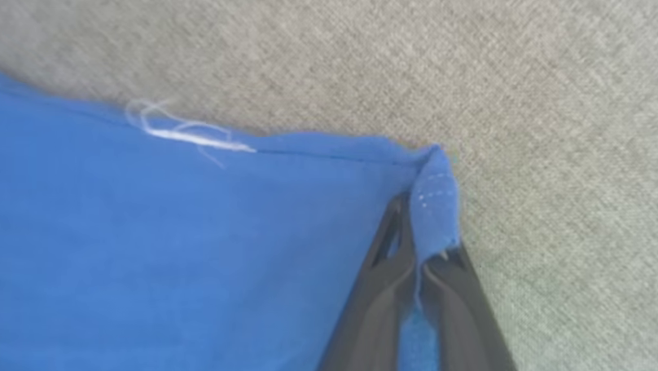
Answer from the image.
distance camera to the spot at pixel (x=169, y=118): 4.2 in
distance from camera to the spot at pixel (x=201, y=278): 4.3 in
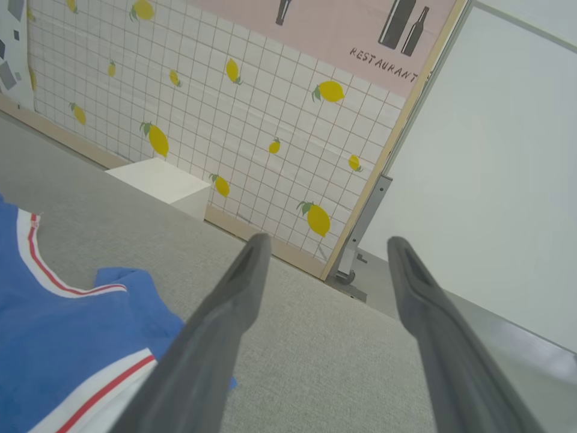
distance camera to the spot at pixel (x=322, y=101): 30.8 in
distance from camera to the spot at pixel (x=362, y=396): 11.3 in
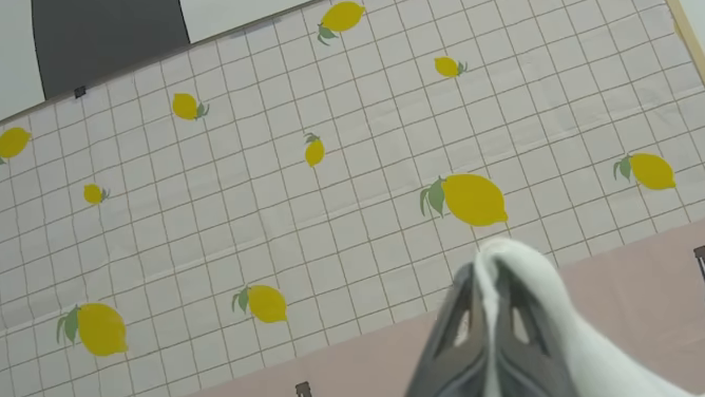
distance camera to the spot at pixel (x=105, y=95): 37.0 in
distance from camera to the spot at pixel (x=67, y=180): 36.3 in
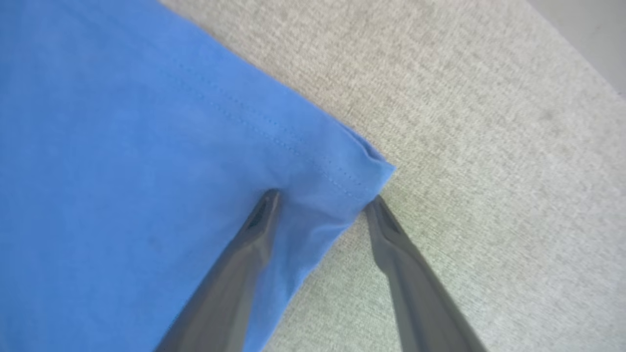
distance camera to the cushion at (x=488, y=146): 4.2 in
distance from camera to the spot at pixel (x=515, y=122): 4.2 in
